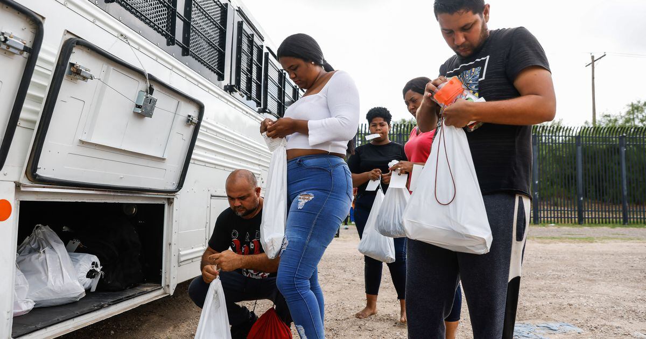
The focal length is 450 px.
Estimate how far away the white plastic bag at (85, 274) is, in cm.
271.9
